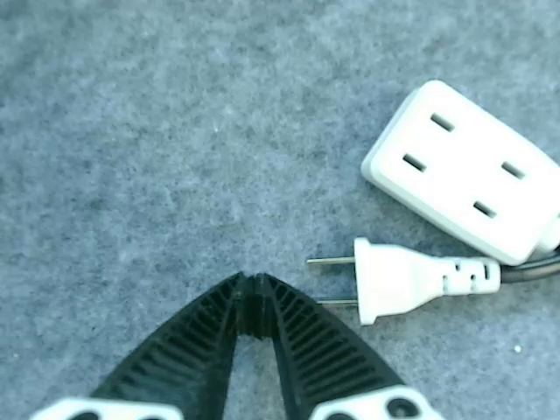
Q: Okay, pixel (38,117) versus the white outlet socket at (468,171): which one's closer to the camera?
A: The white outlet socket at (468,171) sits closer.
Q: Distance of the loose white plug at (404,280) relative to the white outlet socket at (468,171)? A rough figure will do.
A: Best guess: 3cm.
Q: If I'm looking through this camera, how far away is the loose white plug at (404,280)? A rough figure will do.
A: Its depth is about 11cm.
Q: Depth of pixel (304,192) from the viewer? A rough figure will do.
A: About 12cm from the camera.
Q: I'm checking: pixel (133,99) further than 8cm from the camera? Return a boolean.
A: true
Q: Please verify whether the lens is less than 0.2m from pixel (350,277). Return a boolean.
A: true
